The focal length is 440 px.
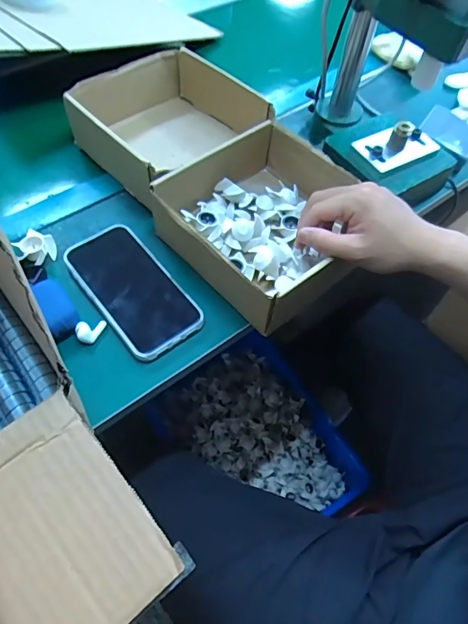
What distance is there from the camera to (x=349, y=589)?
1.461 ft

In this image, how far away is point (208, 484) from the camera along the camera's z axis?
538 mm

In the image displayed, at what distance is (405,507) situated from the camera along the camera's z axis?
524 mm

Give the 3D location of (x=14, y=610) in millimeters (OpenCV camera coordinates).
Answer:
(-123, 167, 245)

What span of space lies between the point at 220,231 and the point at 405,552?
40.0 cm

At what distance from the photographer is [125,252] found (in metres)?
0.49

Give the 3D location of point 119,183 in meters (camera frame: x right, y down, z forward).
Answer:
(-0.147, -0.166, 0.564)

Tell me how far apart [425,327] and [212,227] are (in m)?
0.39

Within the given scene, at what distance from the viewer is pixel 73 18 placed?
99.2 cm

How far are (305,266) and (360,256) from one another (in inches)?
2.84

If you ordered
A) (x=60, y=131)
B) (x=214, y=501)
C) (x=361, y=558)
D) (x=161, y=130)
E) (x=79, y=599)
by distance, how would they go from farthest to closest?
(x=60, y=131) → (x=161, y=130) → (x=214, y=501) → (x=361, y=558) → (x=79, y=599)

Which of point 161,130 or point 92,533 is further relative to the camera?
point 161,130

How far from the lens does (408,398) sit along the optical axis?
608 millimetres

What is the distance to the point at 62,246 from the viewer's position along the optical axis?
0.51 metres

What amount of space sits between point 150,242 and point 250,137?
6.93 inches

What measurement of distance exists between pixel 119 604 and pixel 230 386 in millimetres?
831

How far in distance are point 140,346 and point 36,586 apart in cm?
21.9

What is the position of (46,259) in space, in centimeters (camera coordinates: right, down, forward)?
(-21.2, -5.9, 49.2)

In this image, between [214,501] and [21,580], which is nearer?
[21,580]

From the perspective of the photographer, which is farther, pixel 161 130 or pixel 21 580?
pixel 161 130

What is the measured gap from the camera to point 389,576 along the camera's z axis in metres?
0.45

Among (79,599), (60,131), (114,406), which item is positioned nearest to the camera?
(79,599)

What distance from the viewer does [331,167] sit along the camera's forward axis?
19.98 inches
